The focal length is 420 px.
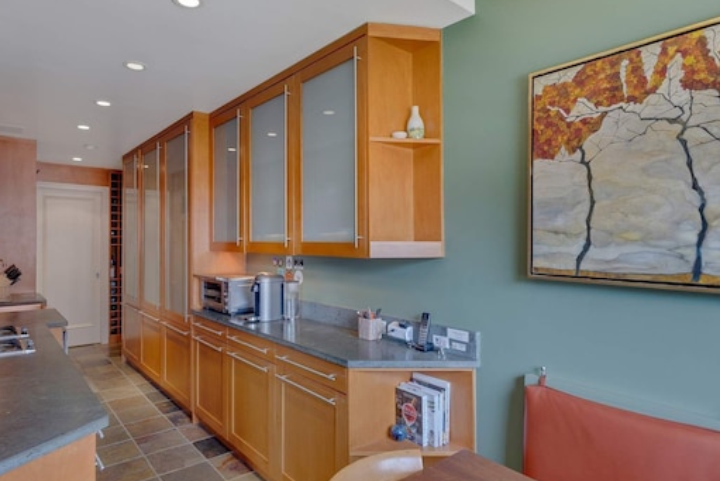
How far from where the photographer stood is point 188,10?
73.4 inches

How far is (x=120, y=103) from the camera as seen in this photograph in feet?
10.0

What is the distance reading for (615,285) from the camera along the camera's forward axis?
1597 mm

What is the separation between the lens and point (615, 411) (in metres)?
1.54

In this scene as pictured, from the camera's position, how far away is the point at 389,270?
8.01ft

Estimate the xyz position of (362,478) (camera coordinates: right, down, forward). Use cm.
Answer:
(0, 72, 124)

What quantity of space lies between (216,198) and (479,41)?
2.33m

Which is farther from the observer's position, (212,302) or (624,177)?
(212,302)

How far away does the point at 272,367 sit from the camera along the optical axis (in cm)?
237

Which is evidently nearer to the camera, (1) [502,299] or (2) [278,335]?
(1) [502,299]

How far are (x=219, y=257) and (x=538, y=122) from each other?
2684mm

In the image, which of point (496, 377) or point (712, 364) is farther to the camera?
point (496, 377)

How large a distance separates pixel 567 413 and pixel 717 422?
42 cm

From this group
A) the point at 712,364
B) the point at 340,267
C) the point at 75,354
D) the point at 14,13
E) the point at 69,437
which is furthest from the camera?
the point at 75,354

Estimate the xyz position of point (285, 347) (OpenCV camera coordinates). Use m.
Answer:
(-0.42, 0.60, 2.28)

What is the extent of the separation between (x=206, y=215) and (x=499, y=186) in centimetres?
245

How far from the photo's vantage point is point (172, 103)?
10.3 feet

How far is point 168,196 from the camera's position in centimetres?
384

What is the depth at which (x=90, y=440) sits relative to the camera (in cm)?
122

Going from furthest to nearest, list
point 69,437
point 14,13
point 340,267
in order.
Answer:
point 340,267 → point 14,13 → point 69,437

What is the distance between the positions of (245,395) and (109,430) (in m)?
1.38

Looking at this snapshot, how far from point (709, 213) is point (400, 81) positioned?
1436mm

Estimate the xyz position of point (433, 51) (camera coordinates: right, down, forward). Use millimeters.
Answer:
(369, -976, 2214)
